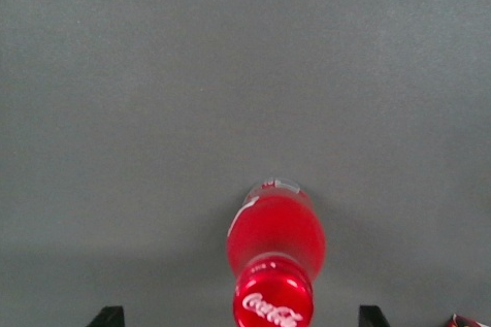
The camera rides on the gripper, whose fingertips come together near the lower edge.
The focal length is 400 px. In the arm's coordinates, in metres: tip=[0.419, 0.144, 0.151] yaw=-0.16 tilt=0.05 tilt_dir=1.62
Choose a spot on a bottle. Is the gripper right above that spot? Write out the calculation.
Bottle: pixel (274, 243)
Where the gripper would land: (237, 313)
Error right in the image ~ 0.016 m
Error up in the image ~ 0.023 m
Image right, in the arm's axes = (cos(yaw), sin(yaw)) = (cos(-0.16), sin(-0.16)) = (0.987, -0.159)
Image up, in the arm's axes = (-sin(yaw), cos(yaw)) = (0.159, 0.987)
Move = error right * image right + error up * image up = 0.016 * (0.987, -0.159) + 0.023 * (0.159, 0.987) = (0.019, 0.020) m
Target = tip + move = (0.419, 0.144) + (0.019, 0.020) = (0.438, 0.164) m
Length of the move = sqrt(0.019**2 + 0.020**2) = 0.028 m
Lined up (within 0.02 m)? 0.028 >= 0.02, so no
